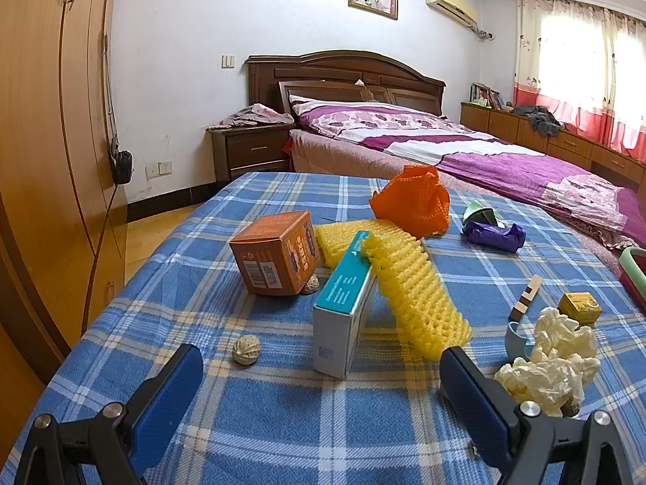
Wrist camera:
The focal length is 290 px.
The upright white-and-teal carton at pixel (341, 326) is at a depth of 5 inches.
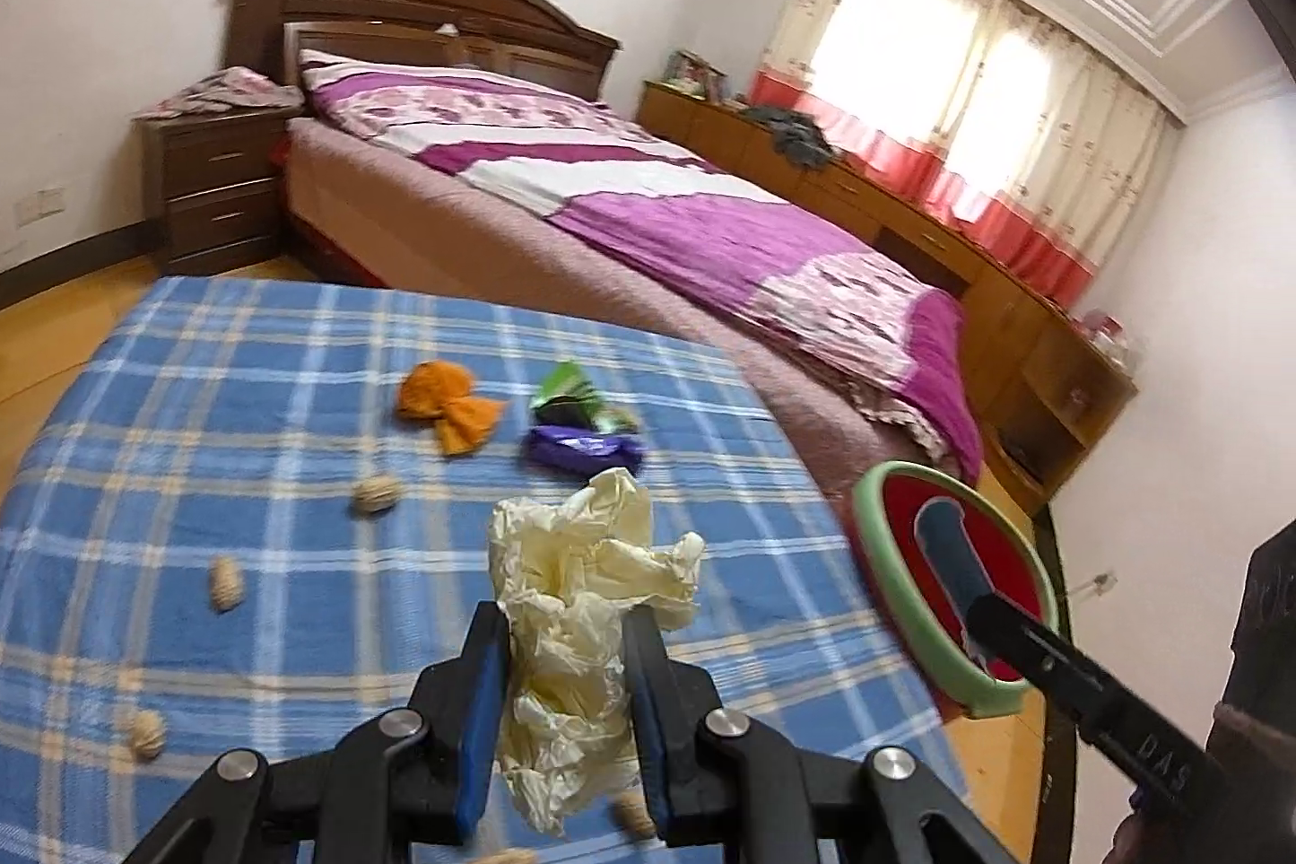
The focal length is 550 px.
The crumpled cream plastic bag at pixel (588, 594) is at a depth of 5 inches.
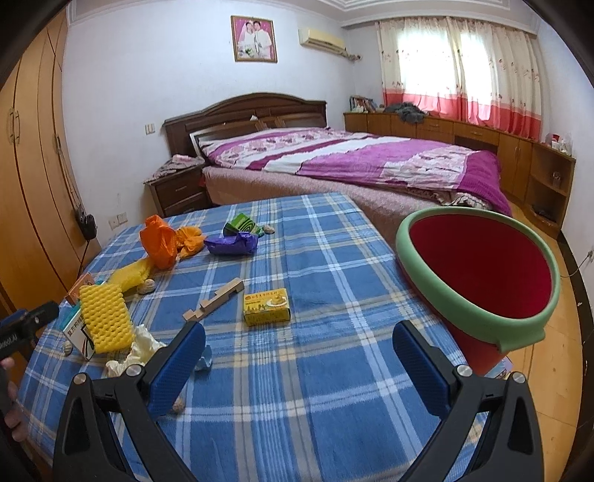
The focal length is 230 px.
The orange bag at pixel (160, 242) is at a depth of 10 inches.
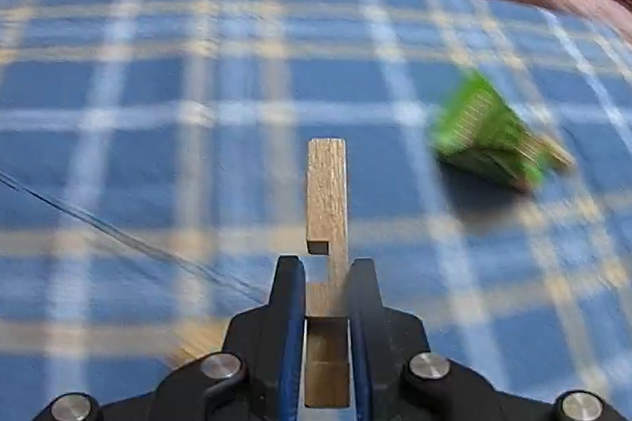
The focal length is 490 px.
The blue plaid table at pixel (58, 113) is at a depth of 8 inches.
